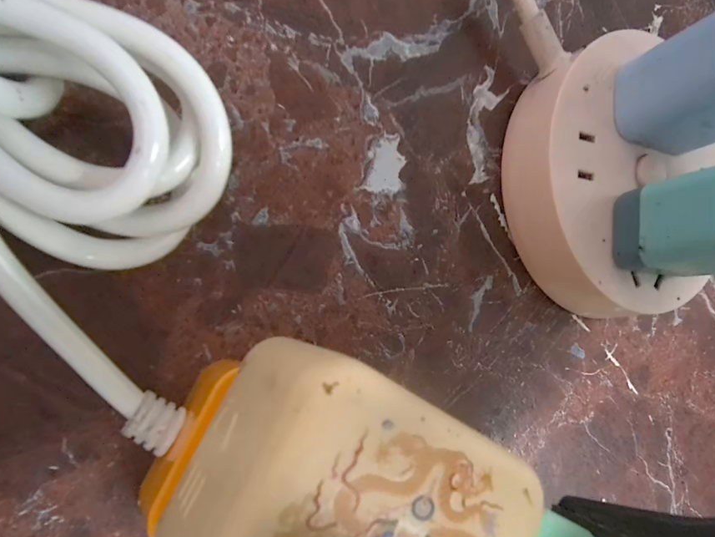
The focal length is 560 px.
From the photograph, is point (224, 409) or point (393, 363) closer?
point (224, 409)

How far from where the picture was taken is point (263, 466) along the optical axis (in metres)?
0.086

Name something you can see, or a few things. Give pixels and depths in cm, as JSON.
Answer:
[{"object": "pink round socket", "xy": [575, 198], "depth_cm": 19.4}]

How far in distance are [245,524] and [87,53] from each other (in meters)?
0.100

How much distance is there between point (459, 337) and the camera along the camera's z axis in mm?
204

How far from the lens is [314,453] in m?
0.087

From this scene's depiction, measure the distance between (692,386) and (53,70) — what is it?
0.888 ft

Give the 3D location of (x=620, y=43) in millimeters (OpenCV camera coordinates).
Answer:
(98, -77, 208)

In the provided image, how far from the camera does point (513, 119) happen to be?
0.218 m

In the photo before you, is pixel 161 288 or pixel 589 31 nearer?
pixel 161 288

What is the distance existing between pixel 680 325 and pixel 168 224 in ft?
0.744

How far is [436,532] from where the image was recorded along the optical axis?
0.303 ft

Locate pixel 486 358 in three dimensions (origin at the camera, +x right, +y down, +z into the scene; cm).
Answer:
(5.0, 3.3, 20.8)

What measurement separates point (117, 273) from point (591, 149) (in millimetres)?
159

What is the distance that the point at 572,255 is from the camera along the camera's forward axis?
192mm

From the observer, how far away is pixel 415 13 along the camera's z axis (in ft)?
0.692

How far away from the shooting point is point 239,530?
0.084 metres
